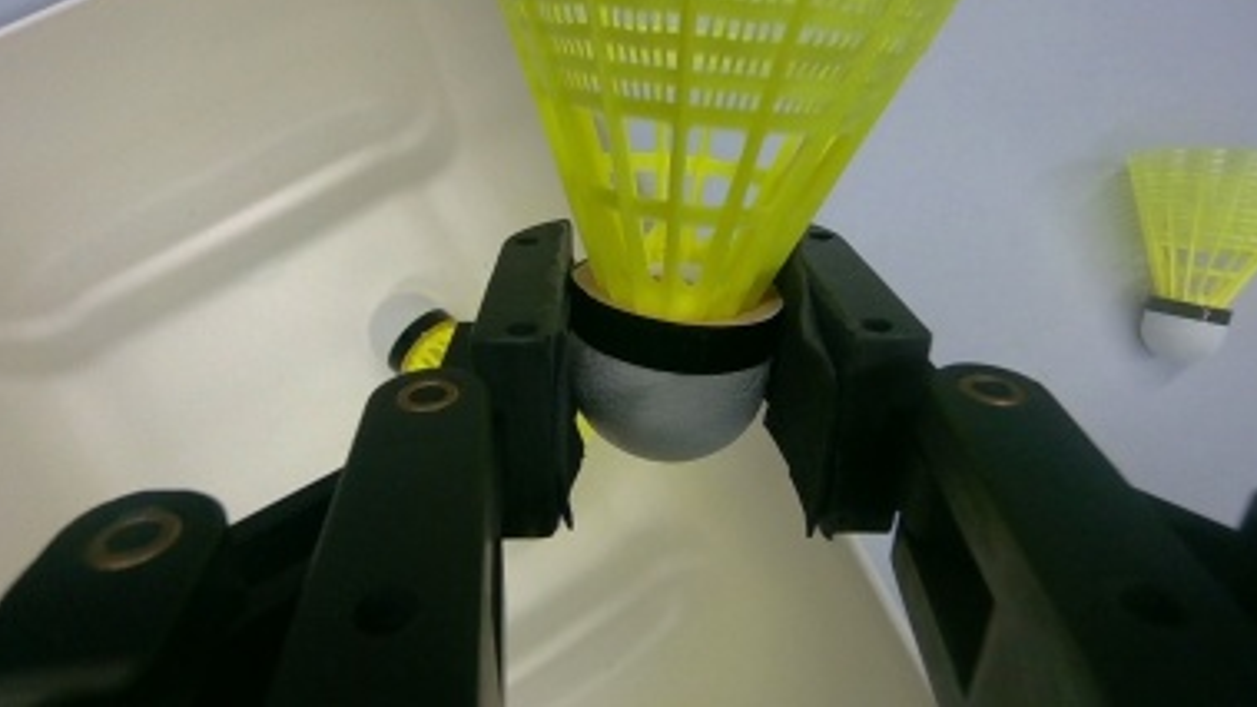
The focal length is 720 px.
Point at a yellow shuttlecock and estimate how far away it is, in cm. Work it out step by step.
Location: (1225, 200)
Edge pixels: (1223, 151), (1223, 340)
Span in the image = 340 − 151 = 189 px
Physical span ≈ 7.2 cm
Distance = focal length × physical span / span in the image = 720 × 7.2 / 189 = 27.4 cm
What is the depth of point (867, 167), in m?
0.29
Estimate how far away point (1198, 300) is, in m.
0.27
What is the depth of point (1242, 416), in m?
0.30
